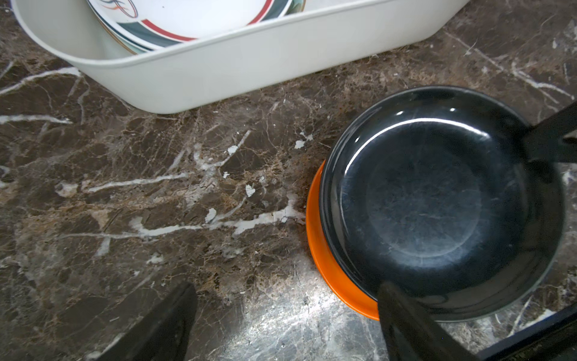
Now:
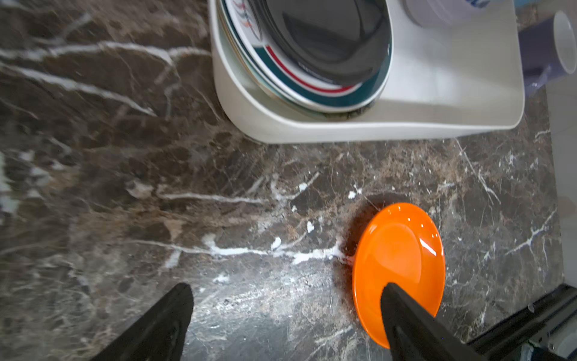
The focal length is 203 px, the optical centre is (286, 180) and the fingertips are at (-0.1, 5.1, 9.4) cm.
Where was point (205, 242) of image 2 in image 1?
[133, 226]
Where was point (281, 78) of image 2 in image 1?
[160, 42]
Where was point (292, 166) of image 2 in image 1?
[215, 132]
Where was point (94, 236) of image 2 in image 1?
[34, 237]
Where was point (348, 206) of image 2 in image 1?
[297, 158]
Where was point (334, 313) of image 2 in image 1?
[303, 284]
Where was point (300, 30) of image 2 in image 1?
out of view
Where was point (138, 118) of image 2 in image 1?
[58, 129]
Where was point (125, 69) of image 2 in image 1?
[43, 93]
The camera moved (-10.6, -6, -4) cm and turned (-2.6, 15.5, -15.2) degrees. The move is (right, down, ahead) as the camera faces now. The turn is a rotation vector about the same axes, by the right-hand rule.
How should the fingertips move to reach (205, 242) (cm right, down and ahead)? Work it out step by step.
Match in image 1: (133, 226)
Lens distortion: small
Corrected for the turn = (133, 226) rotated by (2.6, -15.5, 15.2) degrees = (14, 166)
Parallax in x = 14 - 205 = -191 px
Pixels from centre = 14 - 286 = -272 px
Depth = (focal length * move right - pixels from centre * move ahead) / parallax = (203 * (-10.6) - (-272) * (-4)) / (-191) = (-2151.8 - 1088) / (-191) = -3239.8 / (-191) = 17.0 cm
Right of the camera ~ -6.7 cm
Down from the camera ~ 4.9 cm
From the fingertips = (right, down, depth) - fingertips = (-6.7, 4.9, 17.0) - (-0.1, 5.1, 9.4) = (-6.6, -0.2, 7.6) cm
Would closing now pinch that exact spot? no
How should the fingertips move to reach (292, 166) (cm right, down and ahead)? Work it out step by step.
Match in image 1: (215, 132)
Lens distortion: small
Corrected for the turn = (215, 132) rotated by (2.6, -15.5, 15.2) degrees = (164, 87)
Parallax in x = 164 - 292 = -128 px
Pixels from centre = 164 - 286 = -122 px
Depth = (focal length * move right - pixels from centre * move ahead) / parallax = (203 * (-10.6) - (-122) * (-4)) / (-128) = (-2151.8 - 488) / (-128) = -2639.8 / (-128) = 20.6 cm
Right of the camera = (x - centre x) * depth / focal length = (292 - 286) * 20.6 / 203 = 0.6 cm
Down from the camera = (y - centre y) * depth / focal length = (166 - 180) * 20.6 / 203 = -1.4 cm
From the fingertips = (right, down, depth) - fingertips = (0.6, -1.4, 20.6) - (-0.1, 5.1, 9.4) = (0.7, -6.5, 11.2) cm
Would closing now pinch that exact spot? no
